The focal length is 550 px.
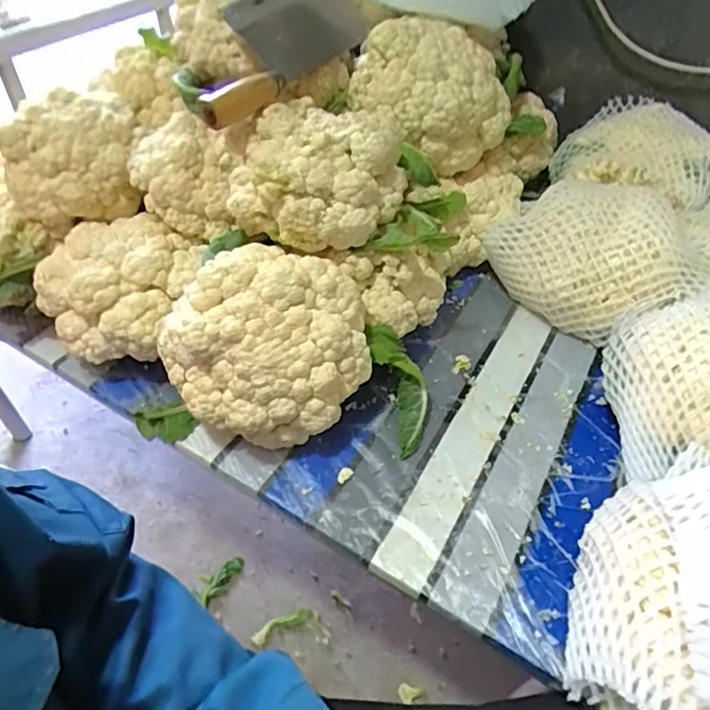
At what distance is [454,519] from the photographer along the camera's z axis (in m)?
0.50

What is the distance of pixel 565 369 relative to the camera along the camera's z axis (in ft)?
2.04

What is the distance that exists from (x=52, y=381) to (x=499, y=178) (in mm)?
895

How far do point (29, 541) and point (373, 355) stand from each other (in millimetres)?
344

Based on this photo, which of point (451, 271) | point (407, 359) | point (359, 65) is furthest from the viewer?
point (451, 271)

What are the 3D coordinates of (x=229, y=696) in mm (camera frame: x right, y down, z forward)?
(-74, 199, 321)

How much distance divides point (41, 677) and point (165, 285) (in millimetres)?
368

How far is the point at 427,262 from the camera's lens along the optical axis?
60.8cm

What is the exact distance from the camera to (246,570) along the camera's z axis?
0.88 metres

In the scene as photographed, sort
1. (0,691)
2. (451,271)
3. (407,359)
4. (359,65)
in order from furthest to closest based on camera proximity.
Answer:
(451,271) → (359,65) → (407,359) → (0,691)

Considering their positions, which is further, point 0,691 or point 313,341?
point 313,341

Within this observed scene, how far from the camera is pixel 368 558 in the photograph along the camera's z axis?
0.48 metres

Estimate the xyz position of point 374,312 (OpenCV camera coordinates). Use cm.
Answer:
(1.9, -4.3, 55.6)

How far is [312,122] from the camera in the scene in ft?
1.71

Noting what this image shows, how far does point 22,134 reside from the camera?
1.734 ft

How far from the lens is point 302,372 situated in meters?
0.48

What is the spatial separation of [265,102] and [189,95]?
8.5cm

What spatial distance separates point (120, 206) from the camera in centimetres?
59.0

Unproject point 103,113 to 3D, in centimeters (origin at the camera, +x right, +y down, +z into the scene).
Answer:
(-25.7, -24.7, 56.1)

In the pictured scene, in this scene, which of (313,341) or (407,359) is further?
(407,359)

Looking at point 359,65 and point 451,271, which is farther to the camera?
point 451,271

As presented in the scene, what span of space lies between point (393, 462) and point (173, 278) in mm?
281

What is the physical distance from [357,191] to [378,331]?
0.14m
